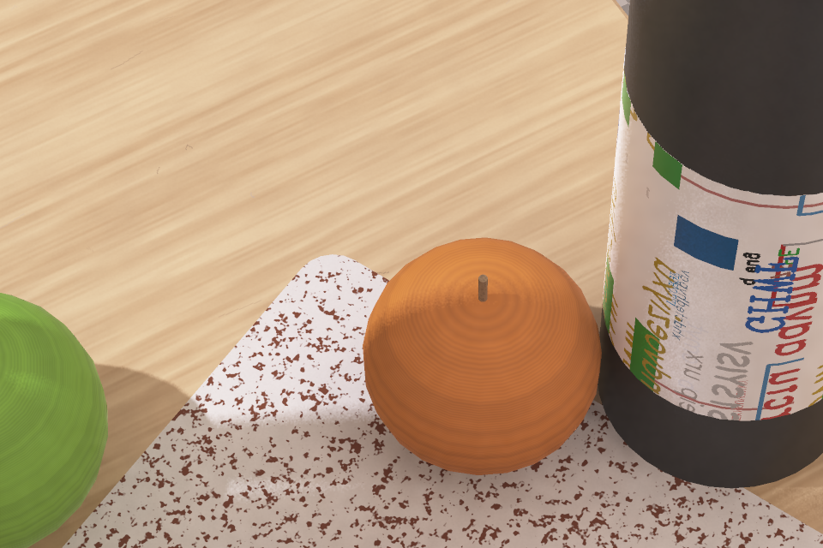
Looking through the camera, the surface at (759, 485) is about 73.6 cm away.
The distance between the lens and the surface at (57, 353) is 69.5 cm.
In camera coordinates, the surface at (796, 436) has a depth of 71.8 cm.
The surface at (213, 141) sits 80.6 cm from the camera.
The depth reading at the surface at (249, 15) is 83.3 cm.
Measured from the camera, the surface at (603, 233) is 78.5 cm away.
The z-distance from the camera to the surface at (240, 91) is 81.7 cm.
